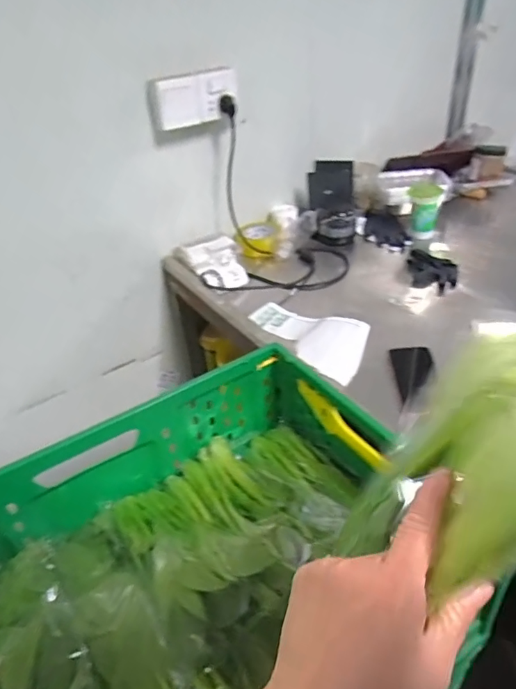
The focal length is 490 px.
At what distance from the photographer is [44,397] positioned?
1147 millimetres

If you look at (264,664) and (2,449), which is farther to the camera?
(2,449)

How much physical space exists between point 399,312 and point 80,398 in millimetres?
772

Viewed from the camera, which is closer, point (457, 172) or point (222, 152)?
point (222, 152)

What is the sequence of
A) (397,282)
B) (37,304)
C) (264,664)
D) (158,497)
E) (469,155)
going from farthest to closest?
(469,155)
(37,304)
(397,282)
(158,497)
(264,664)

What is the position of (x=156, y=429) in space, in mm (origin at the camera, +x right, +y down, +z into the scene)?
(-135, 114, 652)

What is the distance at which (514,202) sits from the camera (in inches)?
51.18

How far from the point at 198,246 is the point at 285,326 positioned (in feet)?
1.049

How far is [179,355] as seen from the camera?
50.56 inches

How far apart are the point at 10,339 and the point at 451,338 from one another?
0.935m

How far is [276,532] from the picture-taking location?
21.66 inches

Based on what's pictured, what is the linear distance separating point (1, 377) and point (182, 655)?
850 mm

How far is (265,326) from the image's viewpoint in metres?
0.932

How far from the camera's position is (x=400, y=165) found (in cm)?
132.6

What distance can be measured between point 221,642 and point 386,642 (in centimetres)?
30.6

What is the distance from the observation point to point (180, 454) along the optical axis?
2.288ft

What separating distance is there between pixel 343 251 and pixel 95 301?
0.597 meters

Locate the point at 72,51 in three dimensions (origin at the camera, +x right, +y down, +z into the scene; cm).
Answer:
(-37.2, -58.6, 97.6)

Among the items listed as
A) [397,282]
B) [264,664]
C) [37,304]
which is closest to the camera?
[264,664]

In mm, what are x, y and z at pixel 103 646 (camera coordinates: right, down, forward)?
(-154, 302, 486)

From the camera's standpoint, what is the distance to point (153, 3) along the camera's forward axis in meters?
0.988

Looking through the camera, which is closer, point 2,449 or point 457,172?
point 2,449

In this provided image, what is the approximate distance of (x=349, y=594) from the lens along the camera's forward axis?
21.6cm
